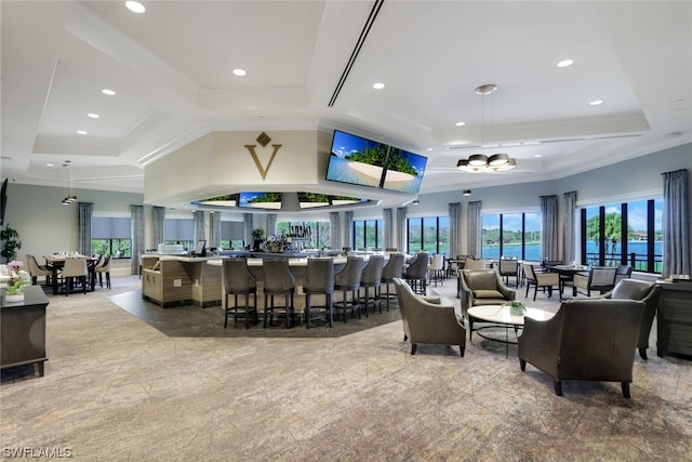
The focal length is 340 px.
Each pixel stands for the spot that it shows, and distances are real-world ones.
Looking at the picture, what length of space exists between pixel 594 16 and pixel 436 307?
3.32m

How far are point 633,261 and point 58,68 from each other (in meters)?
12.0

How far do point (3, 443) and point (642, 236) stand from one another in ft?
37.3

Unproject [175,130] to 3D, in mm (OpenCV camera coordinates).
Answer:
(-3022, -1784, 6070)

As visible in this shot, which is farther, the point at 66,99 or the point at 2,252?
the point at 2,252

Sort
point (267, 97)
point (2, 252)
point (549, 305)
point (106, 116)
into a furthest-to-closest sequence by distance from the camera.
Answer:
point (2, 252) → point (549, 305) → point (106, 116) → point (267, 97)

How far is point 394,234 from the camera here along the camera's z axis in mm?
14625

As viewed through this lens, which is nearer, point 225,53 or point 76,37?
point 76,37

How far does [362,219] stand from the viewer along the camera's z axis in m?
16.0

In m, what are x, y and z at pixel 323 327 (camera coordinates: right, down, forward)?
(-0.37, 1.59, 5.66)

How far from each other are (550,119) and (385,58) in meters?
4.08

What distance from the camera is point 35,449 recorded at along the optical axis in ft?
8.05

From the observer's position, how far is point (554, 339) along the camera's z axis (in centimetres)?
329

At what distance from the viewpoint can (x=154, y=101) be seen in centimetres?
488

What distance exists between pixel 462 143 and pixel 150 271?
24.4 feet

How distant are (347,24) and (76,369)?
15.5 ft

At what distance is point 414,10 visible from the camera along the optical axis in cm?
325

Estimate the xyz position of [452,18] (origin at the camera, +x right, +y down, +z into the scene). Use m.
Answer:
(1.07, -2.13, 3.43)

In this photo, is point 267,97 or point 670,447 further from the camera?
point 267,97

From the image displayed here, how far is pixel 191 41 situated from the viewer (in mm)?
3875

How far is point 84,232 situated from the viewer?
12.0 m

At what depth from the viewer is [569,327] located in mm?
3193

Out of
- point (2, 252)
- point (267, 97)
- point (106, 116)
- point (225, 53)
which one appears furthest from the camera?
point (2, 252)
